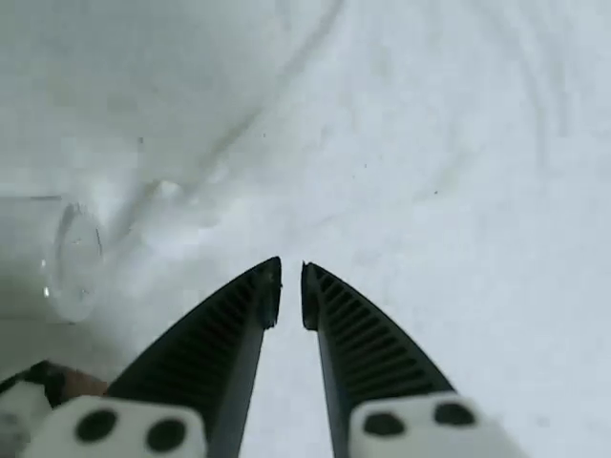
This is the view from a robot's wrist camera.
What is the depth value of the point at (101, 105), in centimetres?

14.4 cm

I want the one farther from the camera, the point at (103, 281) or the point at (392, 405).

the point at (103, 281)

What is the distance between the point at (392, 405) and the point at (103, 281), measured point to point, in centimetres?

12.6 cm

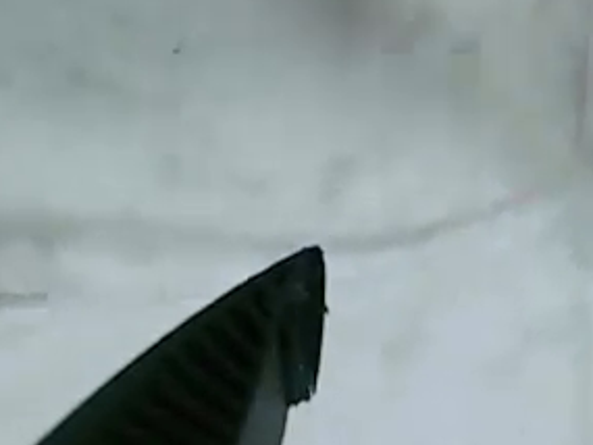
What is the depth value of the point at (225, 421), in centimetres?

10.2 cm

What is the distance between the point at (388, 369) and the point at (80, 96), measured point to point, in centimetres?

7.3 cm

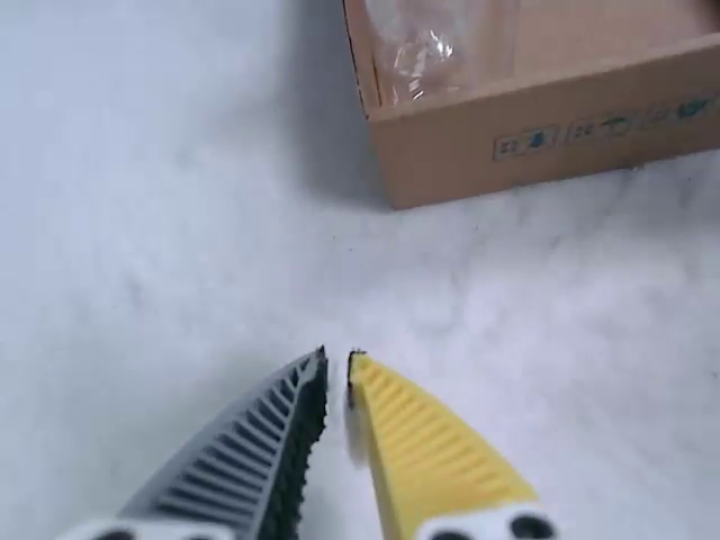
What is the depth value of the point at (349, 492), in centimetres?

15.1 cm

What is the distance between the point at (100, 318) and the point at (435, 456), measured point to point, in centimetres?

14.8 cm

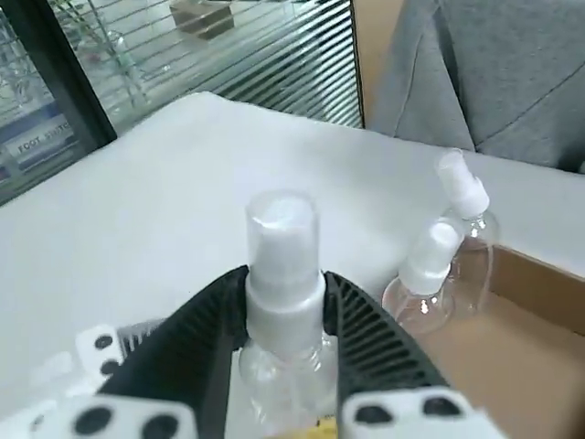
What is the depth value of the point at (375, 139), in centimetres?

54.1 cm

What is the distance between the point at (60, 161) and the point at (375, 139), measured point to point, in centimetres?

46.6 cm

